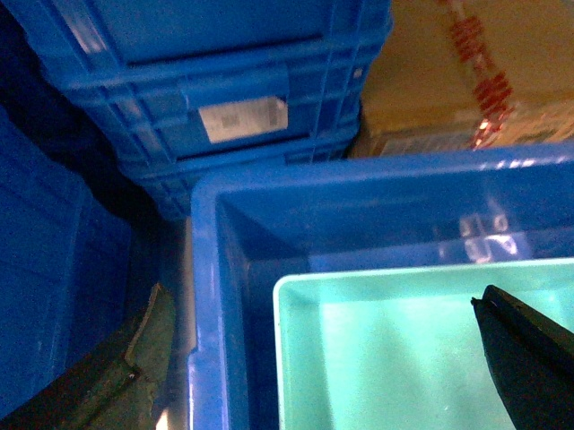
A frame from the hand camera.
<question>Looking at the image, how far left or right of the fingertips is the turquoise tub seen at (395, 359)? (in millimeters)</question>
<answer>93 mm to the right</answer>
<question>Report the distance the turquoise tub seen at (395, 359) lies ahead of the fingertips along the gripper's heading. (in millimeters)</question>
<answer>170 mm</answer>
